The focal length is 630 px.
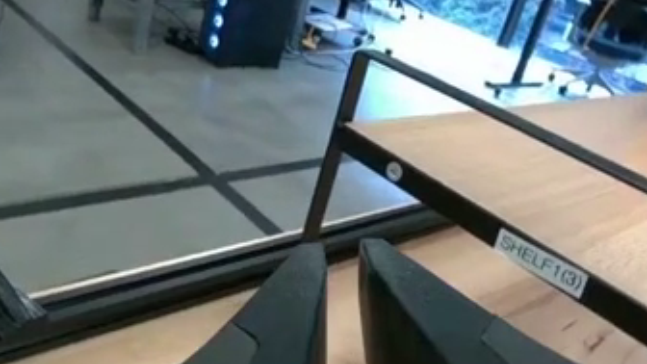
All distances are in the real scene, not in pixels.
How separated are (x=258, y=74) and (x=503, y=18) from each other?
195.5 centimetres

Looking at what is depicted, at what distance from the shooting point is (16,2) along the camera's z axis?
3.295 meters

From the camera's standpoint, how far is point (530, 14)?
420.9 cm

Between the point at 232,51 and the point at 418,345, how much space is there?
3188 millimetres

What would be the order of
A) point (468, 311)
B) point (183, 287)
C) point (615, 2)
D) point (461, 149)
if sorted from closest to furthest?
1. point (468, 311)
2. point (461, 149)
3. point (183, 287)
4. point (615, 2)

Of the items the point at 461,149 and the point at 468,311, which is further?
the point at 461,149

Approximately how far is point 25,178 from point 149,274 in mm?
1707

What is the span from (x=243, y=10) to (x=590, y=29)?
2087 mm

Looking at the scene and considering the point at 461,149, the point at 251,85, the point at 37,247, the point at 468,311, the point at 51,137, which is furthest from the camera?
the point at 251,85

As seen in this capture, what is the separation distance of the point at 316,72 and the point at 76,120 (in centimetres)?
166.7

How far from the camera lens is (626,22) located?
366.3cm

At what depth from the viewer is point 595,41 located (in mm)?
3759

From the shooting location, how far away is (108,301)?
0.319m

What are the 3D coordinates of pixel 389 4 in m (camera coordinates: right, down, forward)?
(0.490, -1.337, 4.706)

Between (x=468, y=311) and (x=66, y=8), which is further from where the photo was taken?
(x=66, y=8)

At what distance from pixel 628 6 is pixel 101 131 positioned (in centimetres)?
302.5

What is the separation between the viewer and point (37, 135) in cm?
208.8

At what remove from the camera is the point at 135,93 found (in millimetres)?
2636

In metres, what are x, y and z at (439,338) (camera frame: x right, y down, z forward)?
(0.013, 0.017, 0.071)

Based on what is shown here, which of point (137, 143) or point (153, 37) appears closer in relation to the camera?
point (137, 143)

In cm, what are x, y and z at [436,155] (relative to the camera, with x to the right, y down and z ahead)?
(4.5, -1.1, 25.6)

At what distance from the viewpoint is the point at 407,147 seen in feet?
0.845

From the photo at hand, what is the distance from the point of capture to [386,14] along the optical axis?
4.453 m
